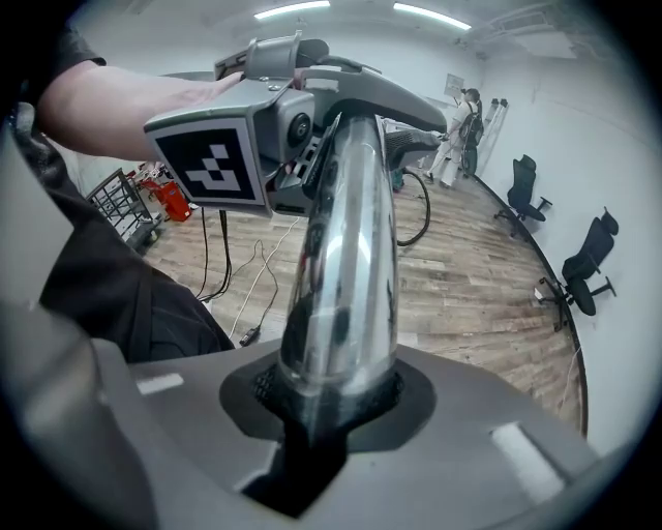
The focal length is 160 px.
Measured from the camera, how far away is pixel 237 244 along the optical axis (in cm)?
128.6

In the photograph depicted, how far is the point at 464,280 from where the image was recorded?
1.043 m

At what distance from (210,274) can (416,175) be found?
100.45 inches

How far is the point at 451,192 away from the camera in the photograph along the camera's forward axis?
6.568 feet

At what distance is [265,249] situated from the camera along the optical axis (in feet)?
4.082

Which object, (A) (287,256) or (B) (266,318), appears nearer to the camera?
(B) (266,318)

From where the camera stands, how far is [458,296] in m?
0.959

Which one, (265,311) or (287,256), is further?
(287,256)

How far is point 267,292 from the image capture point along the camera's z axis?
1.007 m

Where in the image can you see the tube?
(340,270)

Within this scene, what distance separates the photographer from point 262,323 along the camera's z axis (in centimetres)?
87.5

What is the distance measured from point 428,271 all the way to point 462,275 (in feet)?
1.102

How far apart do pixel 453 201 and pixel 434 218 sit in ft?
2.496

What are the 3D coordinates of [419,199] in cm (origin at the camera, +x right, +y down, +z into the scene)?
(114.7, -78.3, 178.1)

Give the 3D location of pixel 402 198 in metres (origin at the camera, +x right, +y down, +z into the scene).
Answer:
(0.906, -0.773, 1.777)

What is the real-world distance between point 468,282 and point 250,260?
1.776 meters

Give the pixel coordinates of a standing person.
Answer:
(459, 128)

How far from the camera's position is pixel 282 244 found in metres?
1.275

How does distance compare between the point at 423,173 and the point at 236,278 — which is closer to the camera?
the point at 236,278
